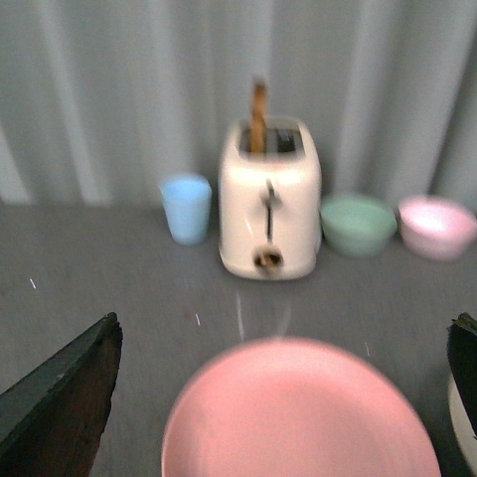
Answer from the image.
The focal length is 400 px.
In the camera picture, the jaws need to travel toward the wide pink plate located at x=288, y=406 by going down.
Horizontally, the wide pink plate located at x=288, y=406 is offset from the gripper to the right.
